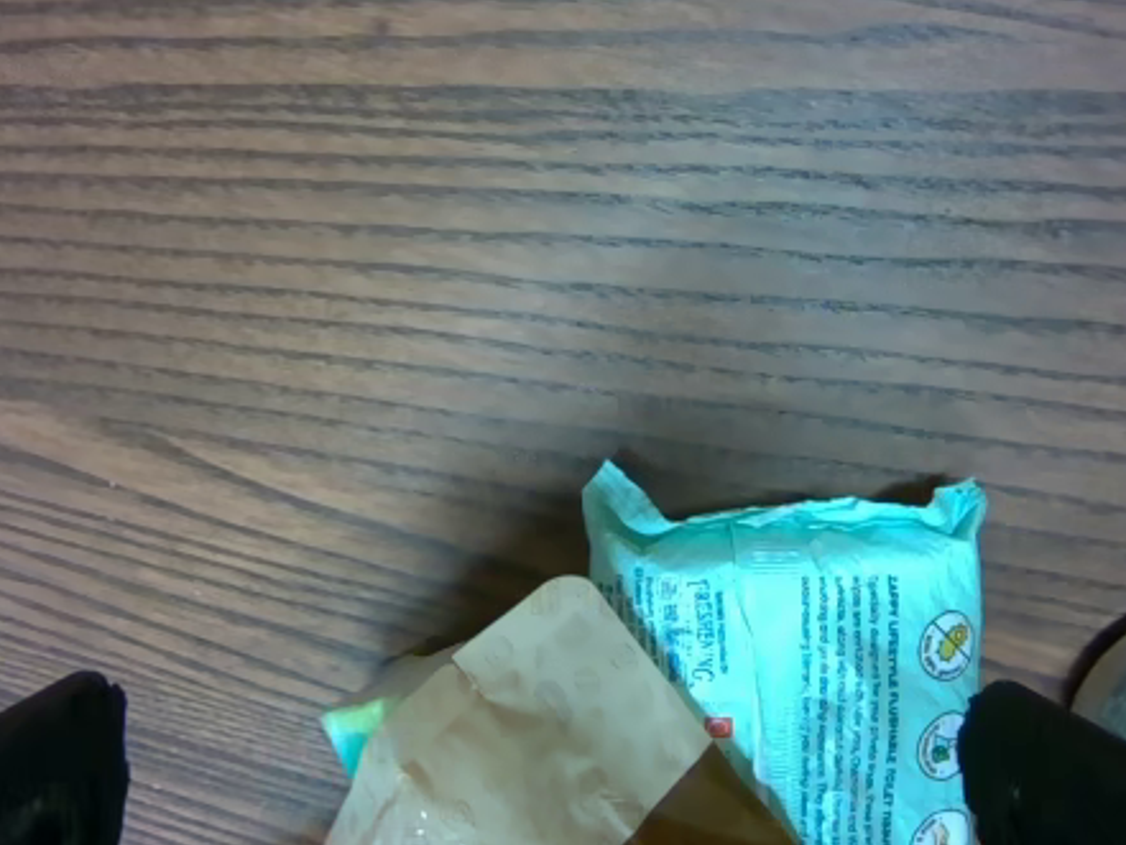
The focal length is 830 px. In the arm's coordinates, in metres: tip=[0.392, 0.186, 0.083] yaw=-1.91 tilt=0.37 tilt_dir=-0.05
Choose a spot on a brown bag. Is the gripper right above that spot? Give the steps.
Brown bag: pixel (529, 754)
Going straight down, the gripper lands at: (603, 589)
Gap right in the picture ≈ -0.012 m
Gap up in the picture ≈ -0.026 m
Picture right, in the arm's axes = (cos(yaw), sin(yaw)) = (cos(-1.91), sin(-1.91)) = (-0.333, -0.943)
Picture up, in the arm's axes = (-sin(yaw), cos(yaw)) = (0.943, -0.333)
Move = gap right × picture right + gap up × picture up = -0.012 × (-0.333, -0.943) + (-0.026) × (0.943, -0.333) = (-0.021, 0.020) m
New position = tip + move = (0.392, 0.186) + (-0.021, 0.020) = (0.371, 0.206) m
Length of the move = √((-0.021)² + 0.020²) = 0.029 m
Lined up (within 0.02 m)? 0.029 ≥ 0.02, so no
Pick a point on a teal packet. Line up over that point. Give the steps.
Teal packet: pixel (833, 629)
Going straight down, the gripper lands at: (603, 589)
Gap right in the picture ≈ 0.040 m
Gap up in the picture ≈ -0.006 m
Picture right, in the arm's axes = (cos(yaw), sin(yaw)) = (cos(-1.91), sin(-1.91)) = (-0.333, -0.943)
Picture up, in the arm's axes = (-sin(yaw), cos(yaw)) = (0.943, -0.333)
Move = gap right × picture right + gap up × picture up = 0.040 × (-0.333, -0.943) + (-0.006) × (0.943, -0.333) = (-0.019, -0.036) m
New position = tip + move = (0.392, 0.186) + (-0.019, -0.036) = (0.373, 0.150) m
Length of the move = √((-0.019)² + (-0.036)²) = 0.041 m
Lined up before the move (within 0.02 m)? 0.041 ≥ 0.02, so no
